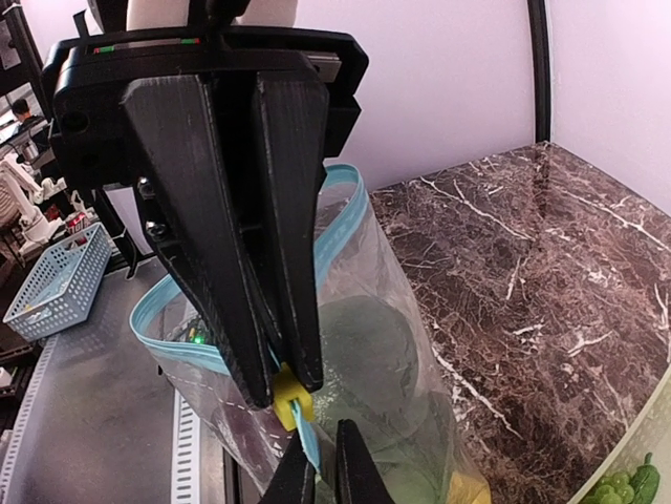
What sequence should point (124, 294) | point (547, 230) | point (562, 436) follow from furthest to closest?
point (124, 294)
point (547, 230)
point (562, 436)

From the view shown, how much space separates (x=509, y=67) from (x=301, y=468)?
2.788 ft

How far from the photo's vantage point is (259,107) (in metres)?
0.081

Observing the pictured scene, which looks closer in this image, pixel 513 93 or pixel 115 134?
pixel 115 134

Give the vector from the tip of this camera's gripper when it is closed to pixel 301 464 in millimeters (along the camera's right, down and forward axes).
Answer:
(-6, -5, -24)

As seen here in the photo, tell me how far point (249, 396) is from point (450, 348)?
0.360m

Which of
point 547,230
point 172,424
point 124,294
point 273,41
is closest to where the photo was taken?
point 273,41

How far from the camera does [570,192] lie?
1.786 ft

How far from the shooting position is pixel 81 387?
0.467 meters

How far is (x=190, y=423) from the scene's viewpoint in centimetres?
38.4

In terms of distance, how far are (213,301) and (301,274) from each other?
2.0 cm

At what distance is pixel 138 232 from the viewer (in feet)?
2.346

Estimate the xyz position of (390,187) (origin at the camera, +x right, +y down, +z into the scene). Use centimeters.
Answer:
(13.0, -13.1, 70.5)

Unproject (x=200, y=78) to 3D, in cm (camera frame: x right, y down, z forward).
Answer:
(-2.9, -4.1, 7.4)

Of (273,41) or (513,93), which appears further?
(513,93)

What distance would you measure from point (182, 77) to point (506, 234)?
53.8 centimetres

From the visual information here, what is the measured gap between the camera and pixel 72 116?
0.233 feet

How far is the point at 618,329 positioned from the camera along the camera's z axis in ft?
1.066

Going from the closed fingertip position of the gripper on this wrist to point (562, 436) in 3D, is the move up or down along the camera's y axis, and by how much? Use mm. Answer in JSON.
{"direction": "down", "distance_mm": 124}

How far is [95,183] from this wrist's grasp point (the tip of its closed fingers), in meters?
0.106

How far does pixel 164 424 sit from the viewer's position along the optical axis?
39.0 centimetres

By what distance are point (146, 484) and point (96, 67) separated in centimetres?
43.4

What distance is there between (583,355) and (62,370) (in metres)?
0.797

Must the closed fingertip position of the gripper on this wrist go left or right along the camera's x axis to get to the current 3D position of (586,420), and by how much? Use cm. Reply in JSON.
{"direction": "right", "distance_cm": 25.8}

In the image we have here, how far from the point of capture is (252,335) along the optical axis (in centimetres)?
7.3

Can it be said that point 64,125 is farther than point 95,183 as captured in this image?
No

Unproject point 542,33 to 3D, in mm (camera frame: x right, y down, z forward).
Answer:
(480, -486, 593)
